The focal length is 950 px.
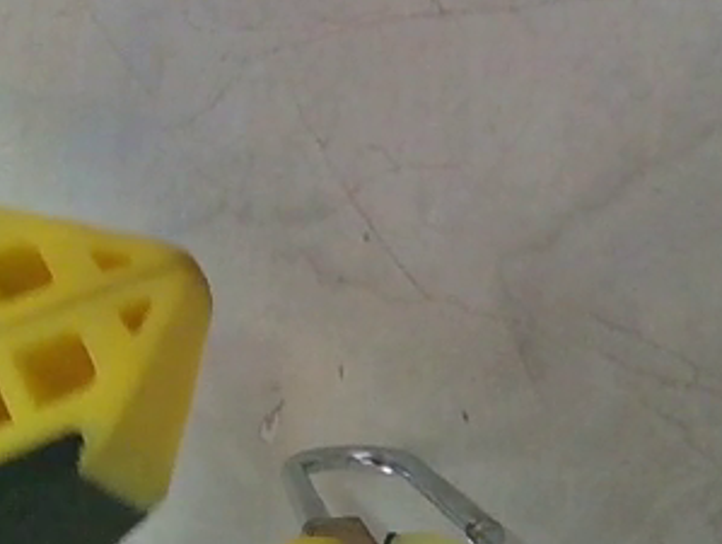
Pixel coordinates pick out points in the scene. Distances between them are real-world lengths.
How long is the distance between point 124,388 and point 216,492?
8.7 centimetres

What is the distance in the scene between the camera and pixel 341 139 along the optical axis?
0.190 m

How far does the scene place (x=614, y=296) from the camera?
0.137 m

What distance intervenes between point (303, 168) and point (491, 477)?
0.257ft

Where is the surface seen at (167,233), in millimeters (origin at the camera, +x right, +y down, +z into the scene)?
(-50, -10, 245)

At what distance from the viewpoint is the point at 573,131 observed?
0.145m

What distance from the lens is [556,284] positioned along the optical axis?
146 millimetres

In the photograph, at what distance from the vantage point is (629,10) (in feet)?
0.453

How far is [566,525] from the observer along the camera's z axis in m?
0.142

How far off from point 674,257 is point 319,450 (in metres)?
0.087

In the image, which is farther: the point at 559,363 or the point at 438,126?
the point at 438,126

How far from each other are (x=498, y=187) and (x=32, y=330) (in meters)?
0.076

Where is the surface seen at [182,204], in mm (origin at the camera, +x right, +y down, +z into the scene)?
(-45, -17, 240)

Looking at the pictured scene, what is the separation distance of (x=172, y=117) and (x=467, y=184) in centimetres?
11.2

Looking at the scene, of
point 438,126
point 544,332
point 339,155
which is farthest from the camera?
point 339,155

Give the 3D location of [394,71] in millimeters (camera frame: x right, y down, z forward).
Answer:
(6, -38, 178)

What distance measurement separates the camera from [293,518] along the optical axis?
7.69 inches

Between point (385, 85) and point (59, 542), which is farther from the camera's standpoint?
point (385, 85)

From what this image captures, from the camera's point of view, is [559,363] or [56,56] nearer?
[559,363]

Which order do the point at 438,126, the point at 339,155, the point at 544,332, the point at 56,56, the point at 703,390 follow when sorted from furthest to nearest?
the point at 56,56 > the point at 339,155 > the point at 438,126 > the point at 544,332 > the point at 703,390

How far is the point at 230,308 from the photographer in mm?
219

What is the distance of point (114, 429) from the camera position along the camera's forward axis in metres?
0.136

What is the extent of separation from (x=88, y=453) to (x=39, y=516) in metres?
0.012
